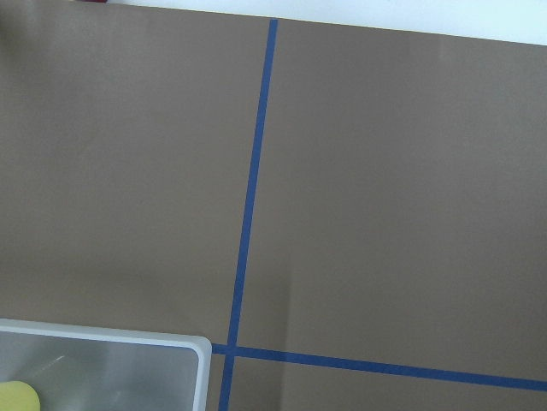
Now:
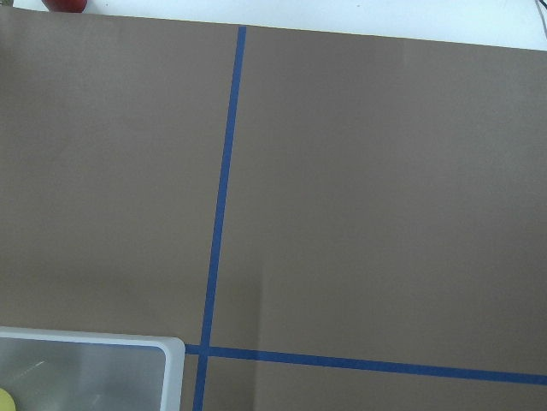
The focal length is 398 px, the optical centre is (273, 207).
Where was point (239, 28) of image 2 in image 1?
[271, 21]
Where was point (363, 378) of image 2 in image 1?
[393, 383]
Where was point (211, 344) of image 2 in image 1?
[238, 344]
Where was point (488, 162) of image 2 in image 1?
[525, 164]
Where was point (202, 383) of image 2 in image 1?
[229, 383]
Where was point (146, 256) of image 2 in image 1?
[173, 253]
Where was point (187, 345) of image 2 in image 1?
[214, 345]
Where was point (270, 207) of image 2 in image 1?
[299, 206]
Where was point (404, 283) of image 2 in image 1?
[436, 288]
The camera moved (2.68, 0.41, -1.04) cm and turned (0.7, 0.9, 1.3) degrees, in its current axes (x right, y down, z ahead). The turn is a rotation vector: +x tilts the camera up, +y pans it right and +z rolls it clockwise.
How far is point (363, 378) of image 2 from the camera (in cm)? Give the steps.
Same point in image 1: (393, 383)
Lens distortion: small
With the camera's turn undone = (393, 383) rotated by (-0.7, -0.9, -1.3) degrees = (391, 385)
Parallax in x = 391 − 363 = 28 px
Pixels from centre = 391 − 273 = 118 px
Depth = (focal length × move right − pixels from centre × move ahead) / parallax = (398 × 2.68 − 118 × (-1.04)) / 28 = (1066.64 − (-122.72)) / 28 = 1189.36 / 28 = 42.5 cm
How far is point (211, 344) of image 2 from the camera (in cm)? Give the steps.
Same point in image 1: (238, 344)
Lens distortion: small
With the camera's turn undone = (238, 344) rotated by (-0.7, -0.9, -1.3) degrees = (235, 351)
Parallax in x = 235 − 211 = 24 px
Pixels from centre = 235 − 273 = -38 px
Depth = (focal length × move right − pixels from centre × move ahead) / parallax = (398 × 2.68 − (-38) × (-1.04)) / 24 = (1066.64 − 39.52) / 24 = 1027.12 / 24 = 42.8 cm
